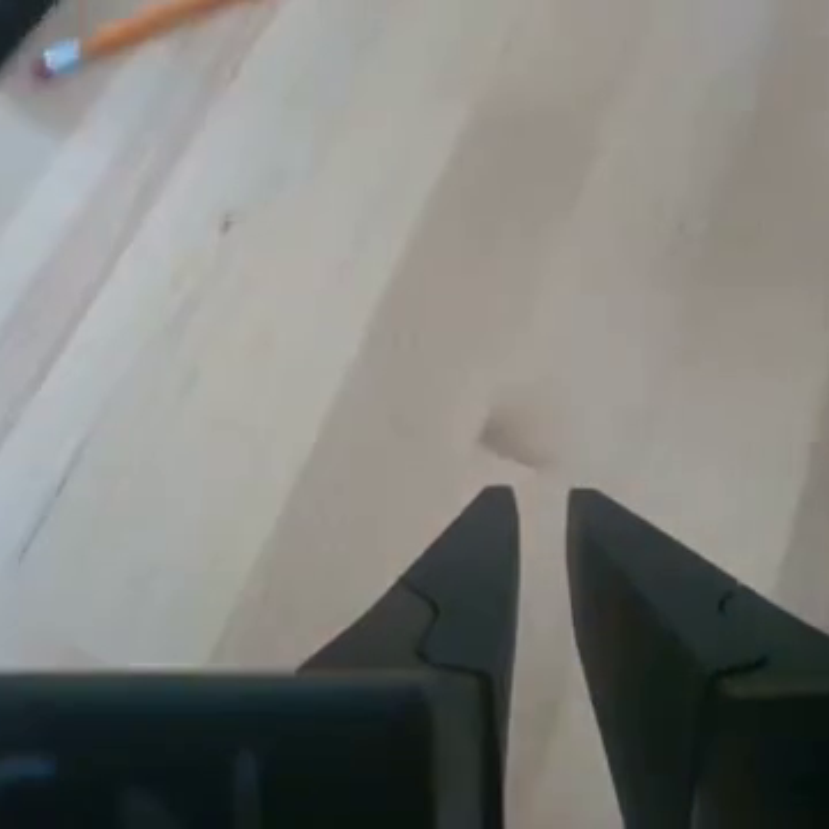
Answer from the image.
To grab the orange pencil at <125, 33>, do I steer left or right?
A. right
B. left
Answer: B
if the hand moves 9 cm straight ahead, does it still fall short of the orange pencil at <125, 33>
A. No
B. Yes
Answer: B
